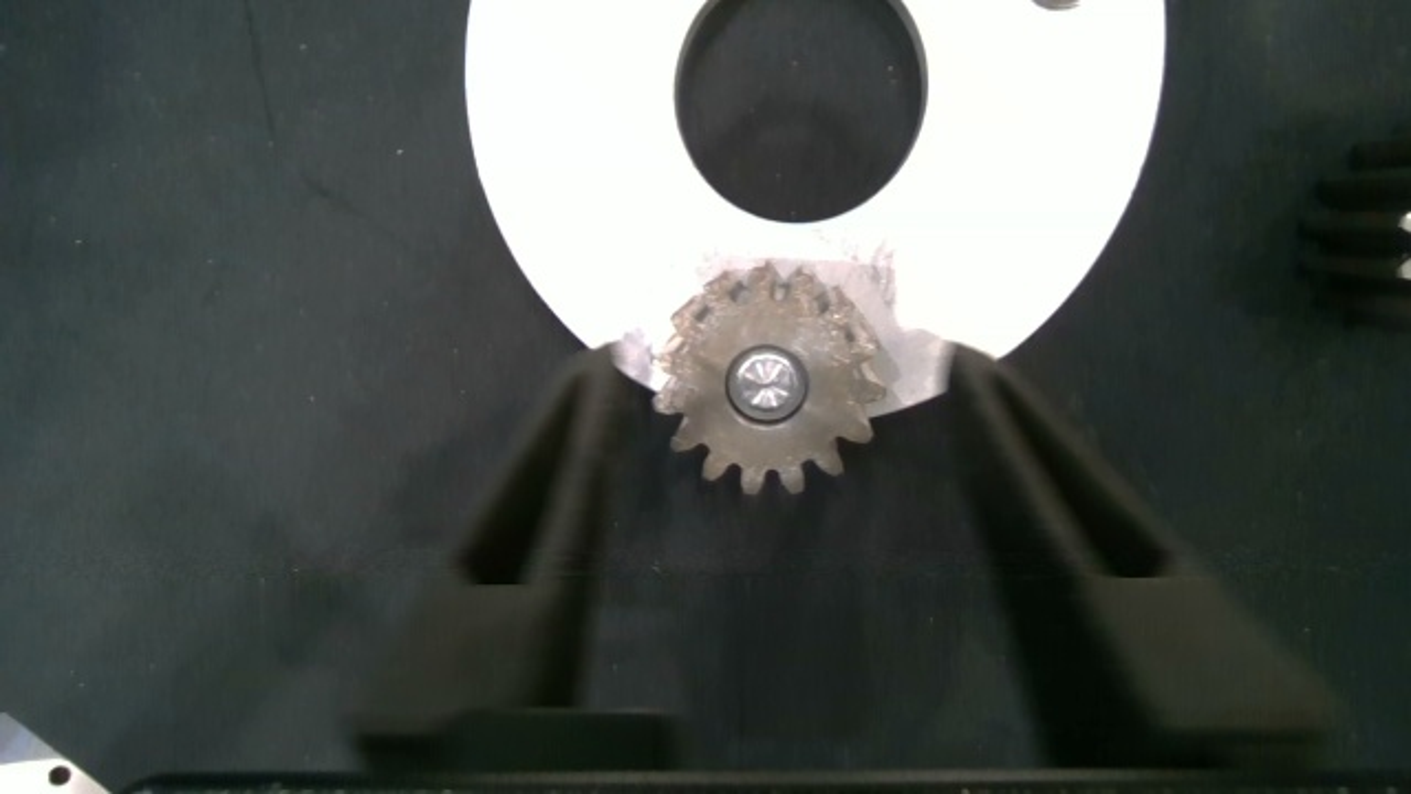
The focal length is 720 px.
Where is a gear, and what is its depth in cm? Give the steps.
Position in the image: (772, 387)
Edge pixels: (668, 345), (865, 411)
Size in the image = √((865 - 668)² + (411 - 345)²) = 208 px
Real size ≈ 3.5 cm
Distance from the camera = focal length · real size / size in the image = 720 · 3.5 / 208 = 12.1 cm
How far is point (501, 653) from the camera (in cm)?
6.9
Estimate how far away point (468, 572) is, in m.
0.079
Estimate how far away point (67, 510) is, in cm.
19.3
